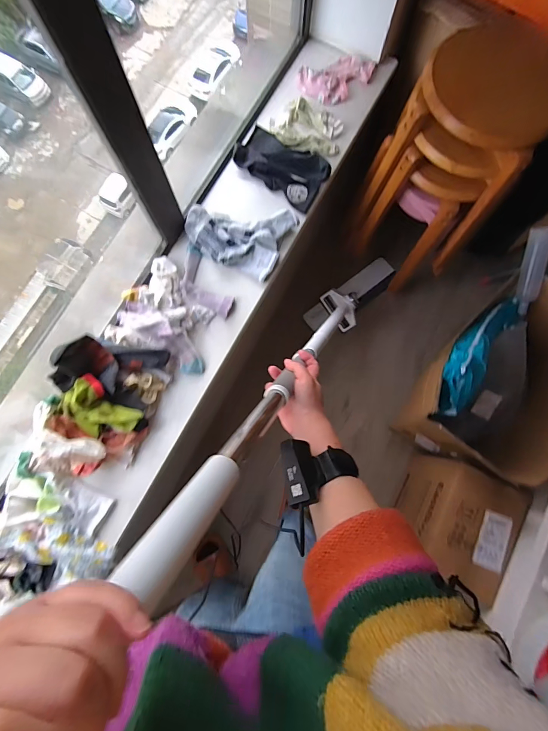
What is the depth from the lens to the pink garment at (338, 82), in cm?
89.0
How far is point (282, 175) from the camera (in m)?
0.83
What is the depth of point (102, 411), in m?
0.63
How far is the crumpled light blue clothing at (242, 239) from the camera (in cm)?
80.3
